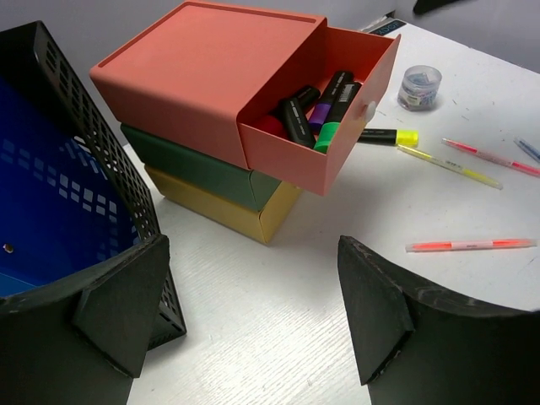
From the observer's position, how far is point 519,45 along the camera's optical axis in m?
0.635

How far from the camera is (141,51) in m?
0.374

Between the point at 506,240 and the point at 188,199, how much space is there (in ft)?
1.376

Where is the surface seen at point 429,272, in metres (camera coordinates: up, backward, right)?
(-0.081, -0.401, 0.203)

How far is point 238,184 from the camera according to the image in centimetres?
36.2

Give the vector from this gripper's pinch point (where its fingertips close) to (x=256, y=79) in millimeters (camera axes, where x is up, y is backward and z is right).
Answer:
(135, -161, -2)

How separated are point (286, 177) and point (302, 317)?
0.179m

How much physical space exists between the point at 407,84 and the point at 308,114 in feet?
0.928

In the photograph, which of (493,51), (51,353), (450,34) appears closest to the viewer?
(51,353)

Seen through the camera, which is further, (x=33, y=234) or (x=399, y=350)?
(x=33, y=234)

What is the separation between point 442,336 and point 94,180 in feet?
1.638

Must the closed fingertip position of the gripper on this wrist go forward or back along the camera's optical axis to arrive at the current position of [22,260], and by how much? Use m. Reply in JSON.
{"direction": "forward", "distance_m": 0.109}

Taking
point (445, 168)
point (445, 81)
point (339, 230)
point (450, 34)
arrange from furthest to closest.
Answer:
point (450, 34)
point (445, 81)
point (445, 168)
point (339, 230)

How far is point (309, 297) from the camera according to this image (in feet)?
1.326

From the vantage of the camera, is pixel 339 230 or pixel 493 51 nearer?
pixel 339 230

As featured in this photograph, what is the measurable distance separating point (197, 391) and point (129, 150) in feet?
1.437

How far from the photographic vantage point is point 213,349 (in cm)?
38.3

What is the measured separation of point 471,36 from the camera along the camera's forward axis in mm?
700

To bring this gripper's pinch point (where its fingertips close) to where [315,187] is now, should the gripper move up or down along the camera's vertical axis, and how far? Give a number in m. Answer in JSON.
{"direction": "up", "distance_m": 0.033}

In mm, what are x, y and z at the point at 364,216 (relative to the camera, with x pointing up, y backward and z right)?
(-15, -462, 141)

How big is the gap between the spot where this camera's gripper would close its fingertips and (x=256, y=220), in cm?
25.7

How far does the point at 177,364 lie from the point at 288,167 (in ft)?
0.856

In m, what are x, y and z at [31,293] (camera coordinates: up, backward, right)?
(-0.022, -0.083, -0.059)

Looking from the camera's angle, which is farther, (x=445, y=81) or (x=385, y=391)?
(x=445, y=81)

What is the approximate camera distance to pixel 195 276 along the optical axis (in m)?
0.443

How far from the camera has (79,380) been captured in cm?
8.0

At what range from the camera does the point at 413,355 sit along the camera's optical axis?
0.238 ft
